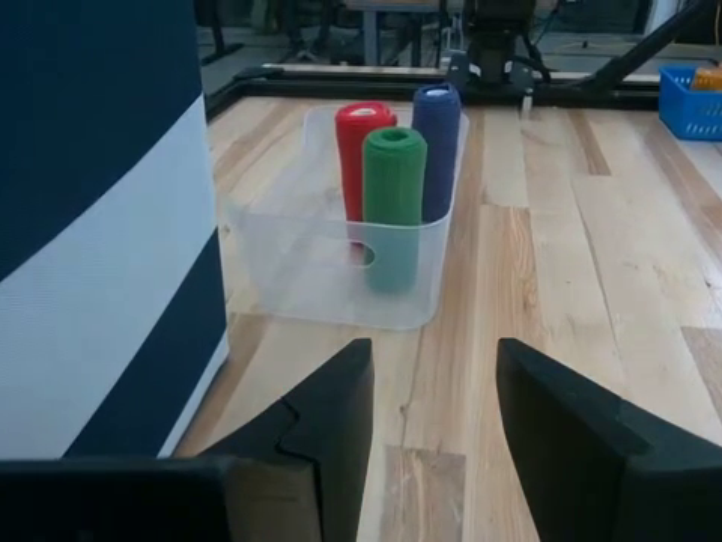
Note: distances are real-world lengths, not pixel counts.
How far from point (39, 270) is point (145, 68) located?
79 mm

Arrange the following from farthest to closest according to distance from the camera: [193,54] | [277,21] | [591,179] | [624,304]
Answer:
[277,21] > [591,179] > [624,304] > [193,54]

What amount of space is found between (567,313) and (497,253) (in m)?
0.083

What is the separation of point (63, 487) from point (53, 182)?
0.392 feet

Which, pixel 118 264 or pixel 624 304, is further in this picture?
pixel 624 304

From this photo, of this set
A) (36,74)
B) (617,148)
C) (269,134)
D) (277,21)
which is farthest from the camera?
(277,21)

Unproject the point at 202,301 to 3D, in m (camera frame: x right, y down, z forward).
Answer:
(-0.080, 0.016, 0.255)

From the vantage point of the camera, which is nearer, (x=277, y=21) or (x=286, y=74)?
(x=286, y=74)

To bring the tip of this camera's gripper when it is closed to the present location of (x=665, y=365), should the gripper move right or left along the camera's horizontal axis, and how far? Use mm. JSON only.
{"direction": "right", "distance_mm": 169}

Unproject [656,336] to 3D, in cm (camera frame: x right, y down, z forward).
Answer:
(19.4, 4.3, 30.3)

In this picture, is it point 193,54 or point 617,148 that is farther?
point 617,148

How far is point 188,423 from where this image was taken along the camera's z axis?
0.275 m

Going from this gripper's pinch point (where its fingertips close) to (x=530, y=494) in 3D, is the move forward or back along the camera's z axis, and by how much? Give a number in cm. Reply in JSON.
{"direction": "back", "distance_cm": 2.3}

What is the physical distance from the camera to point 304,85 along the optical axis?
2.472 ft

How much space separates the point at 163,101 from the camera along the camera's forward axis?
0.616 feet

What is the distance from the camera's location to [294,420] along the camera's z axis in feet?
0.225

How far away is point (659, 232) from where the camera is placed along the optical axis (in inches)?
15.73

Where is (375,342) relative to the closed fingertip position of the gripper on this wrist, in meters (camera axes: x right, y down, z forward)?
(-0.009, 0.027, 0.211)

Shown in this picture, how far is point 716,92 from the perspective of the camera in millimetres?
558

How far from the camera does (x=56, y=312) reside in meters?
0.142

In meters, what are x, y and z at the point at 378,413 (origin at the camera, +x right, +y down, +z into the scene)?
(0.010, 0.080, 0.274)

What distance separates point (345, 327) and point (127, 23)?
21.9 centimetres

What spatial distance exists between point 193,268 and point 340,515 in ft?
0.606

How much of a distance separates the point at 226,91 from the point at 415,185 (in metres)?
0.536

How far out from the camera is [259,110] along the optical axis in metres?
0.708

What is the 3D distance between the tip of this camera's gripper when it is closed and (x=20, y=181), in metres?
0.108

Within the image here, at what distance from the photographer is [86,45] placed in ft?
0.456
